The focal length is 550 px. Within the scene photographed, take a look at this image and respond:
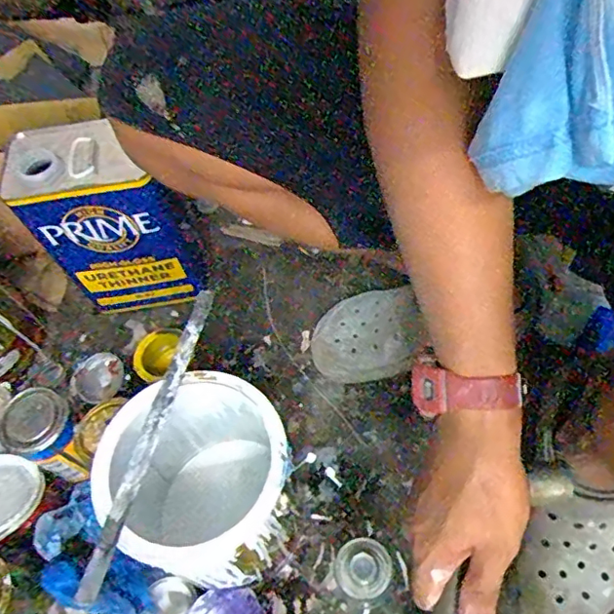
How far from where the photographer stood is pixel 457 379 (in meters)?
0.357

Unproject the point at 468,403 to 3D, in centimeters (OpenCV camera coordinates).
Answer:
(10.5, 6.3, 35.5)

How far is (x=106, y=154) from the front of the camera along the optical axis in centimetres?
60.1

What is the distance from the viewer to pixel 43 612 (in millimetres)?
536

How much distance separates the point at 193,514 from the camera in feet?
2.029

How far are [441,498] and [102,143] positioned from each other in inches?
19.71

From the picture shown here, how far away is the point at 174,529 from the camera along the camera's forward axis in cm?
61.2

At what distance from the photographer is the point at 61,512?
0.608m

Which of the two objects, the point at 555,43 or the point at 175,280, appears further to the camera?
the point at 175,280

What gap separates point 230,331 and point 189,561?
1.145 feet

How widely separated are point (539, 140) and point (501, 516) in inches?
9.18

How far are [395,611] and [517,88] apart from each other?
0.535 metres

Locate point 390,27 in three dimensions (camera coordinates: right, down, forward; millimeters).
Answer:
(44, -149, 289)

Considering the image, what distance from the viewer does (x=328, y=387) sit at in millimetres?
710

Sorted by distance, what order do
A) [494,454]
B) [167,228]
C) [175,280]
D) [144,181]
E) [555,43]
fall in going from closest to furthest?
[555,43]
[494,454]
[144,181]
[167,228]
[175,280]

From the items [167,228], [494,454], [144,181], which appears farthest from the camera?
[167,228]

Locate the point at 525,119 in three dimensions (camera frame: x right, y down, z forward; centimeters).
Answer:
(9.9, -8.4, 24.3)

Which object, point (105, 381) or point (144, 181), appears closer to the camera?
point (144, 181)

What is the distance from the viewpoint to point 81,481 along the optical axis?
0.651 meters

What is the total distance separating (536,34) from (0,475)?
655mm

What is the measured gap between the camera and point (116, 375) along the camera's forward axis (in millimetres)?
671

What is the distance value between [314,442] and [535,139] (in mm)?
503

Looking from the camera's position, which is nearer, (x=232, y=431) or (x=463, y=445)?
(x=463, y=445)
